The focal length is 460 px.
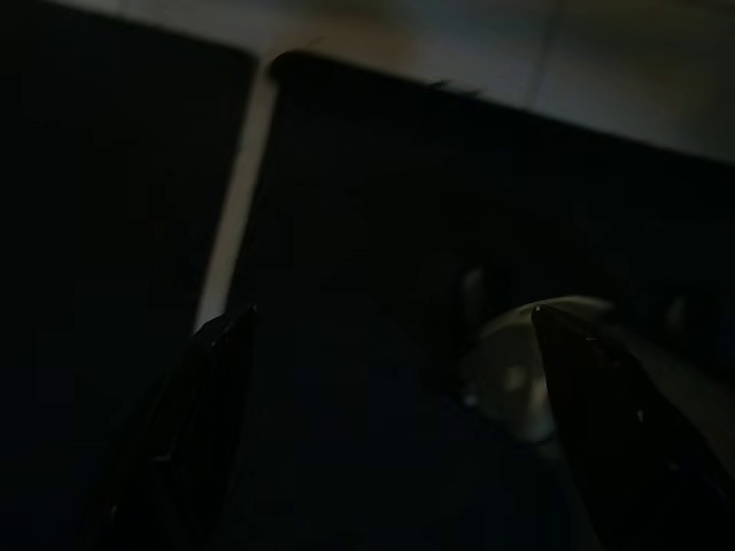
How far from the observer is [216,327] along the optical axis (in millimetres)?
89

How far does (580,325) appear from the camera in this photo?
0.10 m

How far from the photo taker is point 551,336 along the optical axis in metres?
0.10

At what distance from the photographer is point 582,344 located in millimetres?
90

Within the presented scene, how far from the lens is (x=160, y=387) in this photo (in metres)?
0.07
